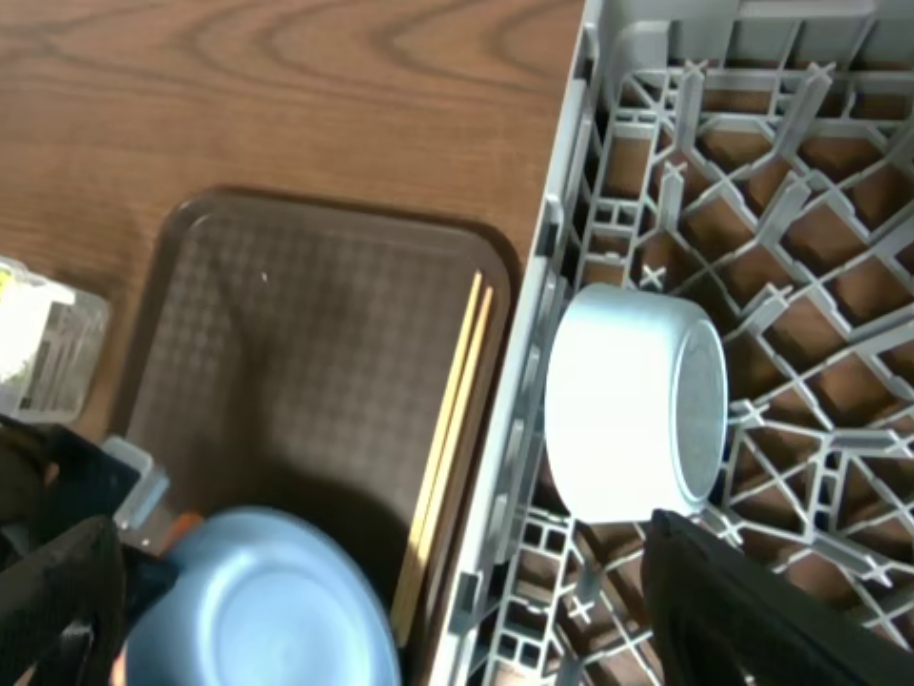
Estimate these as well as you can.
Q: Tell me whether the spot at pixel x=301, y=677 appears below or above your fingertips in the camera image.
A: below
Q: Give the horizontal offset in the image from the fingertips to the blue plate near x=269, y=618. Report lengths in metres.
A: 0.085 m left
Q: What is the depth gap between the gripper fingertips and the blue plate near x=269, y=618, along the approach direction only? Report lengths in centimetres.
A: about 23.9 cm
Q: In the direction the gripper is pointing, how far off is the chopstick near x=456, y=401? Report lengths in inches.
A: about 11.1 in
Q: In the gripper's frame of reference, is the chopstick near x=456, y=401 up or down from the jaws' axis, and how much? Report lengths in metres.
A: 0.134 m down
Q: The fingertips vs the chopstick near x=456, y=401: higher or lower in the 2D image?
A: lower
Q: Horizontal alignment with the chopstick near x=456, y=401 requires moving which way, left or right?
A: right
